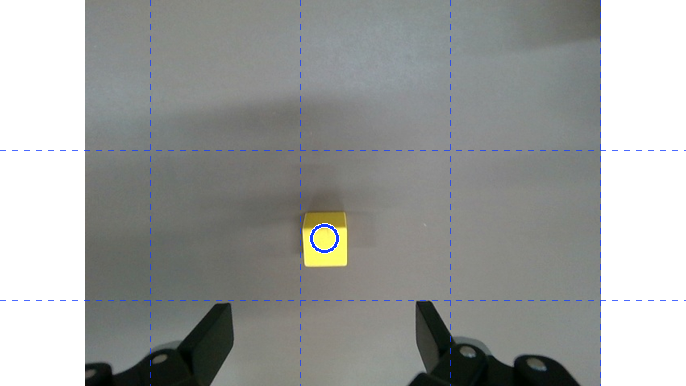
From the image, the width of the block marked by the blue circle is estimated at 5 cm.
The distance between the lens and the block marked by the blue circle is 35 cm.
